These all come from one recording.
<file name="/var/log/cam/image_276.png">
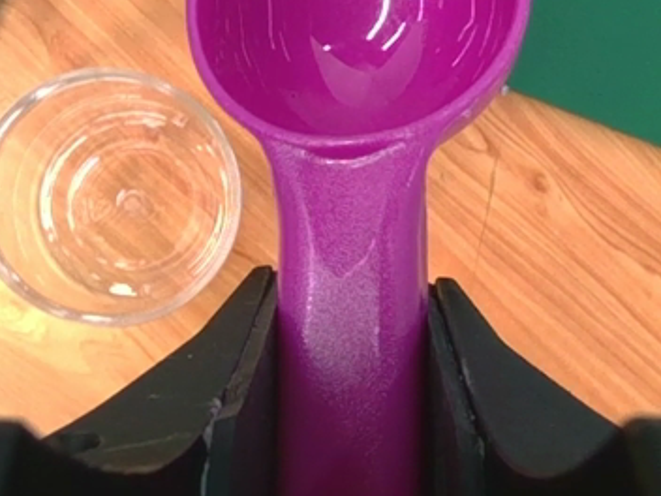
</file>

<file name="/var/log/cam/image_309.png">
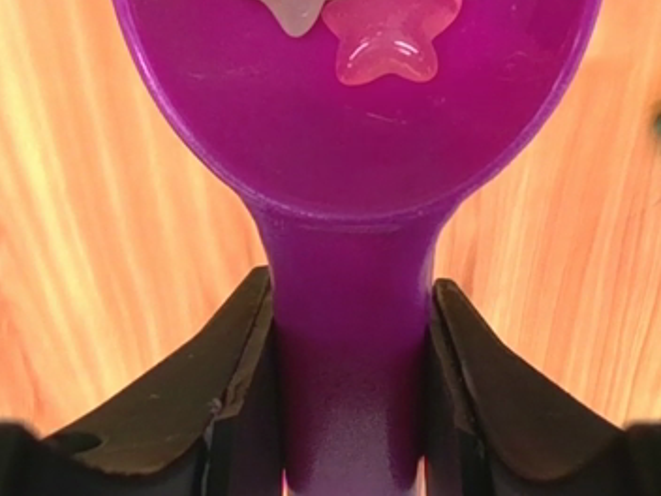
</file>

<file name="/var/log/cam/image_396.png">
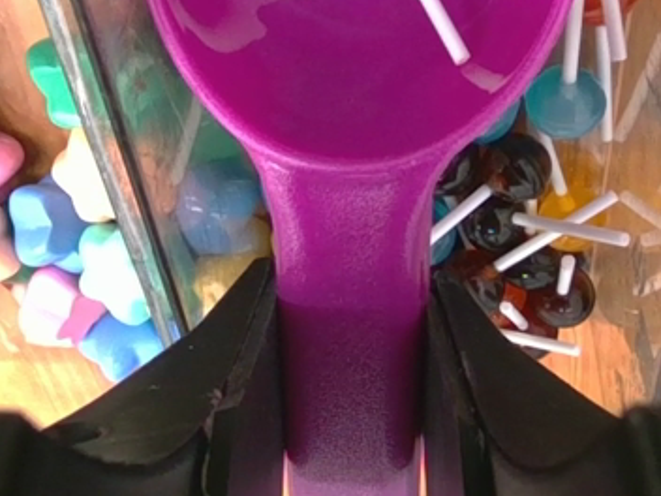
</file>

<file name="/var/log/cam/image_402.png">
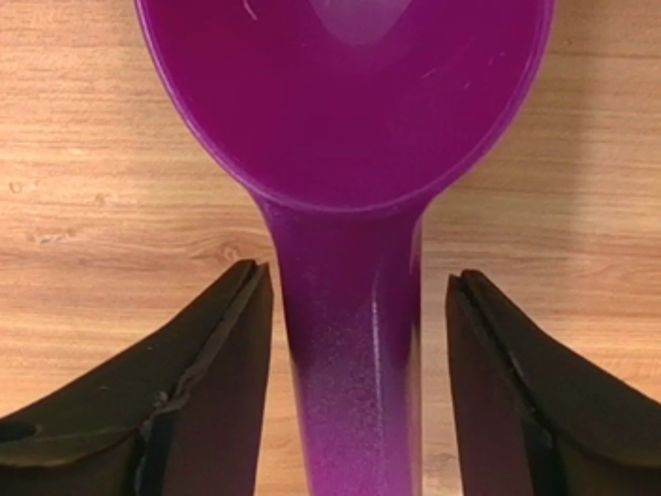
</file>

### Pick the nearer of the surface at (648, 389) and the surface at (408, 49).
The surface at (408, 49)

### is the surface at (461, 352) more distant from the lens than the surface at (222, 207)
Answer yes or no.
No

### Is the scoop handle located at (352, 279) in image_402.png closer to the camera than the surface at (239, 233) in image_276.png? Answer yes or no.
Yes

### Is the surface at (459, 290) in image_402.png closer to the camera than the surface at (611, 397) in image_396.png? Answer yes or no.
Yes

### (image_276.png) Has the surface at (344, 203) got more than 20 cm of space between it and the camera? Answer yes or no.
No

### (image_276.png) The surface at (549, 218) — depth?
38.7 cm

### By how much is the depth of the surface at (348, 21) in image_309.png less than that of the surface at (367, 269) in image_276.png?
2.5 cm

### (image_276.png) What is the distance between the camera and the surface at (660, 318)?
39.6 cm

